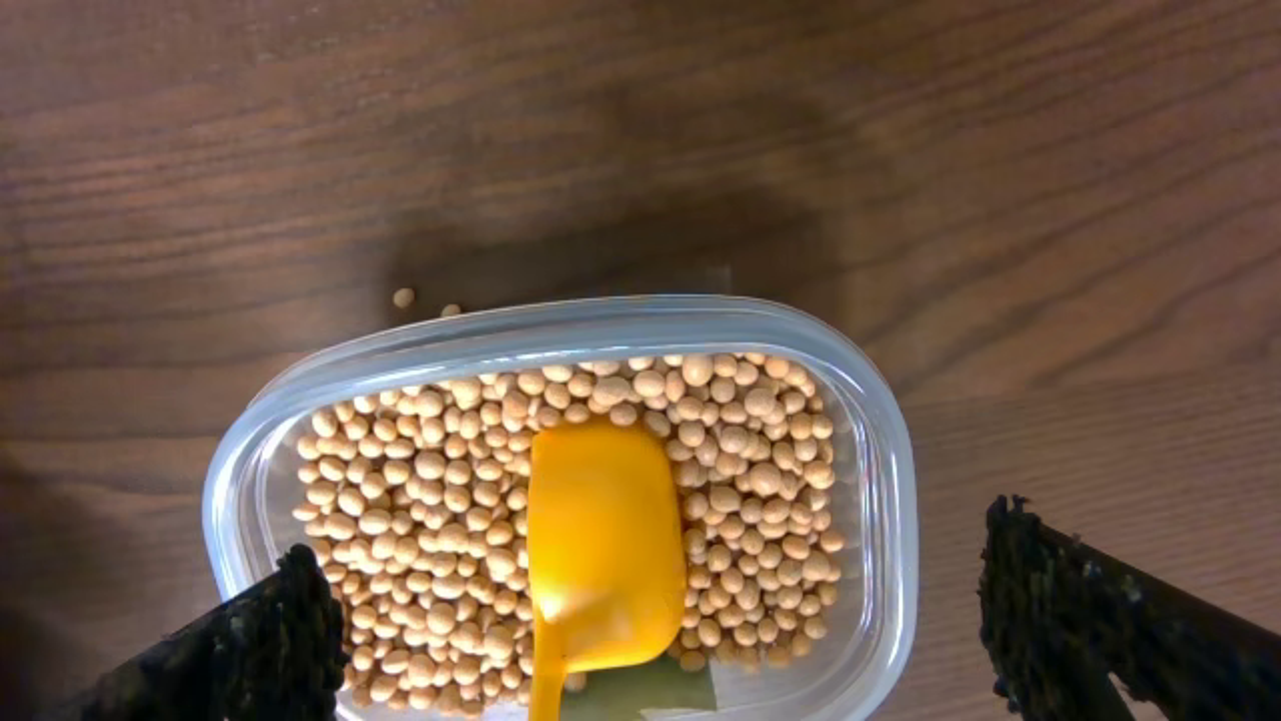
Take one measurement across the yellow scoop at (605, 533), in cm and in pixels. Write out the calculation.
Real size: about 6.2 cm
Edges: (604, 419), (607, 667)
Size in the image = sqrt((607 - 604)^2 + (667 - 419)^2) = 248 px
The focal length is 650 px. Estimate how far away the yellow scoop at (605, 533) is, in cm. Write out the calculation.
Depth = focal length * real size / size in the image = 650 * 6.2 / 248 = 16.2 cm
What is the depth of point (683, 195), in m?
0.201
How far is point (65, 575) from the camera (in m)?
0.229
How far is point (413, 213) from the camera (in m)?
0.200
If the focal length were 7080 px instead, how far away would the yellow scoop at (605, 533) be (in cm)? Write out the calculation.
Depth = focal length * real size / size in the image = 7080 * 6.2 / 248 = 177.0 cm
